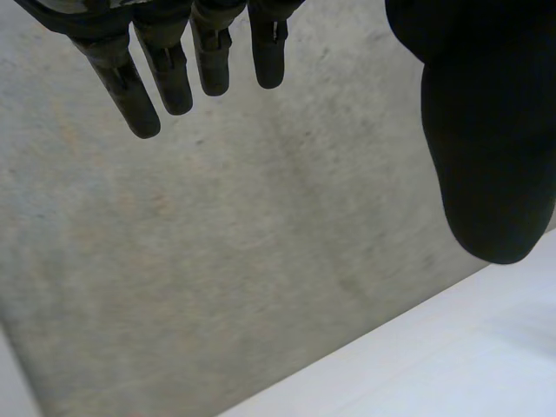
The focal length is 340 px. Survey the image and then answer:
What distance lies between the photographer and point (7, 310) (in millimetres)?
585

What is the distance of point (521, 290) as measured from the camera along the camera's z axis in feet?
1.967

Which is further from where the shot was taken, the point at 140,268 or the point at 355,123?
the point at 355,123

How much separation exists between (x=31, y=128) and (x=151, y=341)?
1.453 ft

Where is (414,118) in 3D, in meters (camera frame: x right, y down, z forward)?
(0.300, -0.205, 0.750)

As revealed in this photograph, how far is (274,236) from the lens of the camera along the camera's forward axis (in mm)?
679

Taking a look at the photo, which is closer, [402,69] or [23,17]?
[23,17]

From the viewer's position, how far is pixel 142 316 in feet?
2.050

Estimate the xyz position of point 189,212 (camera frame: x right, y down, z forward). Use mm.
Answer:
(-170, 2, 650)

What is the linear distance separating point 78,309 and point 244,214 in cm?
34.4

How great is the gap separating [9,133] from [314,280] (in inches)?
24.46

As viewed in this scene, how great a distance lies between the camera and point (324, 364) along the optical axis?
651 mm

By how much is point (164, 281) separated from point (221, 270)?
10.6cm

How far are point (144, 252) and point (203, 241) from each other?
0.109 meters

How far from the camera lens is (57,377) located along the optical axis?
594 mm

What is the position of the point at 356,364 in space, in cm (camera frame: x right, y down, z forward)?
(13.7, 27.1, 60.0)

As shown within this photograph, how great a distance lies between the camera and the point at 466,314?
0.603 metres

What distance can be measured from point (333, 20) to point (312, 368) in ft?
2.359

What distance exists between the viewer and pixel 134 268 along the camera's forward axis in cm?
62.7

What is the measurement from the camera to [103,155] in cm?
62.6
